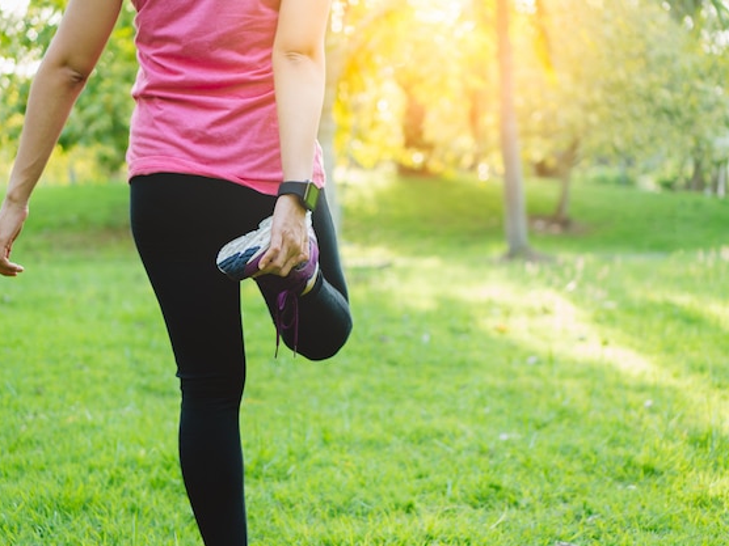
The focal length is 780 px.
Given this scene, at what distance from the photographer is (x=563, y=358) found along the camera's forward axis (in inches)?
203

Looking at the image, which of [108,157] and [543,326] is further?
[108,157]

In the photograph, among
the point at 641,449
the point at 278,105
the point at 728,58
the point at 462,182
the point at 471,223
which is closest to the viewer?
the point at 278,105

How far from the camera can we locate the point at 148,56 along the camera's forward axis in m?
1.78

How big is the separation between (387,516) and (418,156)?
65.8 feet

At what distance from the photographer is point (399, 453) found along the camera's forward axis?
11.5 ft

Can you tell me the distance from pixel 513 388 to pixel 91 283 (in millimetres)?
6235

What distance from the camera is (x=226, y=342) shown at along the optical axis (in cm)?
184

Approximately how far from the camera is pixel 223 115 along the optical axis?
1.72 meters

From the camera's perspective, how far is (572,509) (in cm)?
289

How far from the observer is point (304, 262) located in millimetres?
1641

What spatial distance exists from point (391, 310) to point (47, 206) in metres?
16.9

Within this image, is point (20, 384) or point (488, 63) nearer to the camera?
point (20, 384)

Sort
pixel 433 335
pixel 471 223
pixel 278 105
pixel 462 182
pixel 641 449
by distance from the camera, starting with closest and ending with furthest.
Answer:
pixel 278 105 → pixel 641 449 → pixel 433 335 → pixel 471 223 → pixel 462 182

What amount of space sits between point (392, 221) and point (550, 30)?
1062cm

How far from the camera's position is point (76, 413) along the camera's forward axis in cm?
402

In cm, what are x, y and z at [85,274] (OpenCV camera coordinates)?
(-378, 2, 1059)

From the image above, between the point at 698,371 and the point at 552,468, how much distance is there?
1.78 m

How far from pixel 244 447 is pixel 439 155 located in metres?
19.8

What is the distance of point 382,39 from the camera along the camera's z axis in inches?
438

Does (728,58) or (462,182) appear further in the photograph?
(462,182)

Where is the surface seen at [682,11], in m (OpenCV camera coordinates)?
(3.15, -2.60, 7.74)

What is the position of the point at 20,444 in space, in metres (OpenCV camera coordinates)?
(-1.57, 0.78, 3.55)
